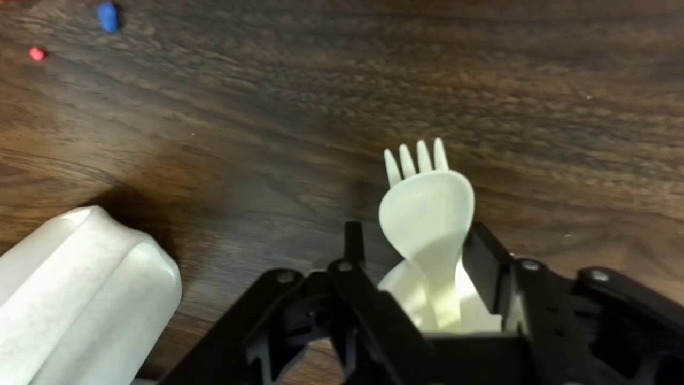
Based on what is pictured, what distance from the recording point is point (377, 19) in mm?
132

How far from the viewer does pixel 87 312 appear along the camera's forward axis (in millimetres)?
148

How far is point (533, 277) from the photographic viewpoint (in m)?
0.117

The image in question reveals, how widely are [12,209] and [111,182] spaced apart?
63 mm

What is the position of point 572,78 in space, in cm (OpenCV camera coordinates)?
(7.8, -4.0, 13.5)

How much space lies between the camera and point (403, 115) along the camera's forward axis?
148mm

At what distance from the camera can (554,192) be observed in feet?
0.516

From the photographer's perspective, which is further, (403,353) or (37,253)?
(37,253)

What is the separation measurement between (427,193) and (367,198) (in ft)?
0.087

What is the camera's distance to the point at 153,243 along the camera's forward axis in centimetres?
17.8

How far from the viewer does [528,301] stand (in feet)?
0.325

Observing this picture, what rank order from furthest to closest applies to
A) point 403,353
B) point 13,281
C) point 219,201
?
point 219,201 > point 13,281 > point 403,353

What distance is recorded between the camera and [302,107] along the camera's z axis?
15.1cm

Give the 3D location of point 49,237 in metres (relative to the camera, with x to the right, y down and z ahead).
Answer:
(-0.121, 0.017, 0.160)

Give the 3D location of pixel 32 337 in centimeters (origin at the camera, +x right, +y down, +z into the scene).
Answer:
(-10.2, 4.6, 12.8)

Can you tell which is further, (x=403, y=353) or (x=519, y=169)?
(x=519, y=169)

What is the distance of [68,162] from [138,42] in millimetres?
72

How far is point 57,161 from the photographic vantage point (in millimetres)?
178

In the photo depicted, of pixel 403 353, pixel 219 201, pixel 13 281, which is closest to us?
pixel 403 353

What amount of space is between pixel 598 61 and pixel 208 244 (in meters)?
0.178

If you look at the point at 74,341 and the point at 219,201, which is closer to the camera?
the point at 74,341

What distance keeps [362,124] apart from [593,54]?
0.267 feet

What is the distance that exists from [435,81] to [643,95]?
71mm
